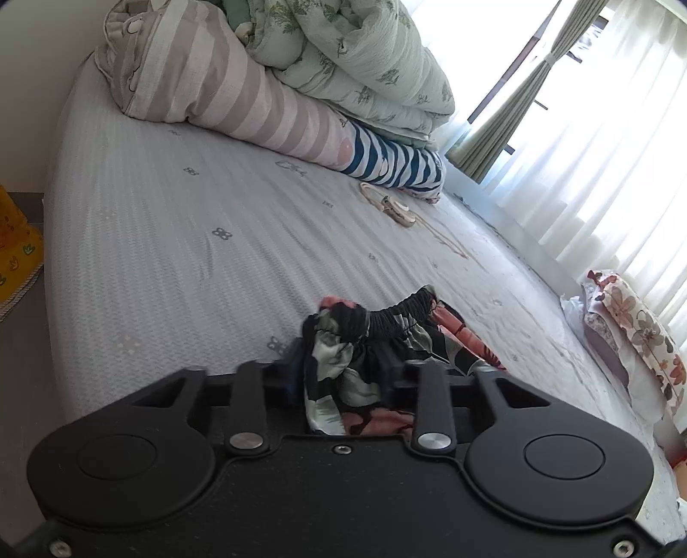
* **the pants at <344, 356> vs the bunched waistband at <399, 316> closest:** The pants
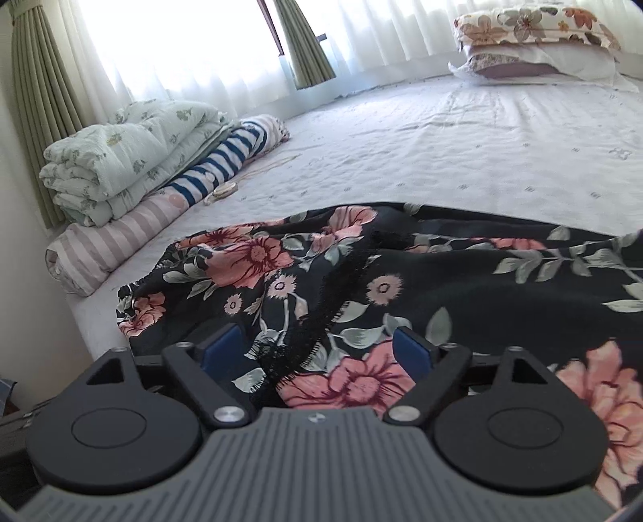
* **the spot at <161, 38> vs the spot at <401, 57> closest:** The spot at <161, 38>
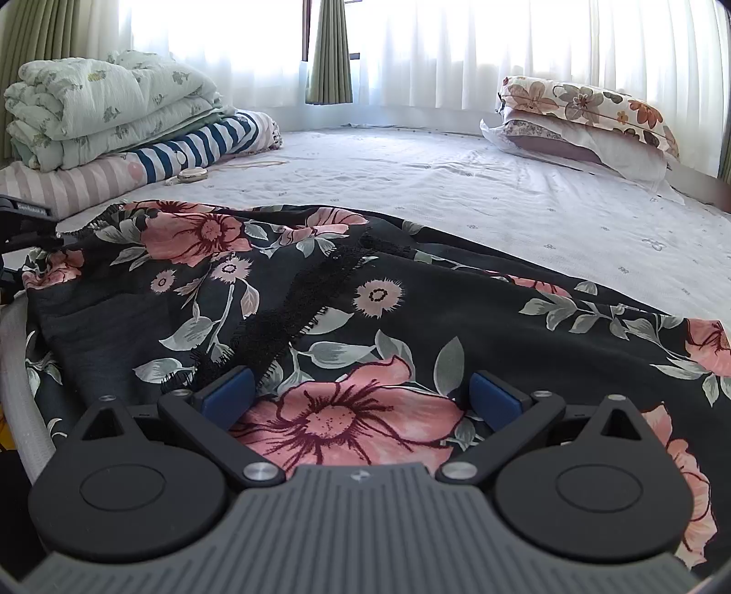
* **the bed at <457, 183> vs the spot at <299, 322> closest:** The spot at <299, 322>
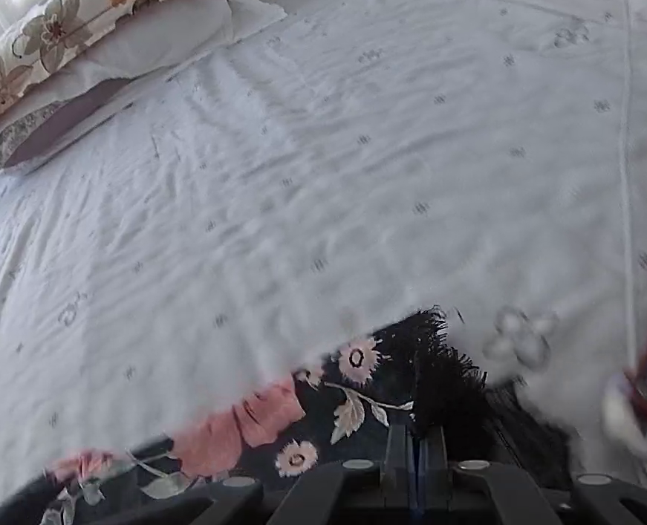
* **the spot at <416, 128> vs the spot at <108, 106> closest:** The spot at <416, 128>
